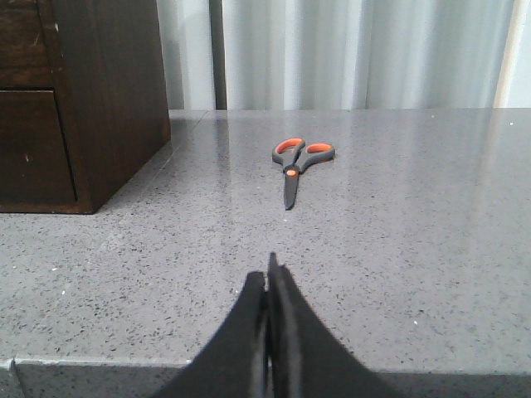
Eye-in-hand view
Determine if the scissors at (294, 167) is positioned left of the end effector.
no
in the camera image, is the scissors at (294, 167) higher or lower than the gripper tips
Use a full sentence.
In the camera image, the scissors at (294, 167) appears higher than the gripper tips.
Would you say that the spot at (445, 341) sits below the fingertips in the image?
Yes.
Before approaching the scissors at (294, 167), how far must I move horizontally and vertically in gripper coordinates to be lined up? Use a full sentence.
Move the gripper 3.2 cm to the right and 7.2 cm down.
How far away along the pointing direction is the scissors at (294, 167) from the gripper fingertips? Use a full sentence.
The axial distance from the jaws to the scissors at (294, 167) is 35.7 cm.
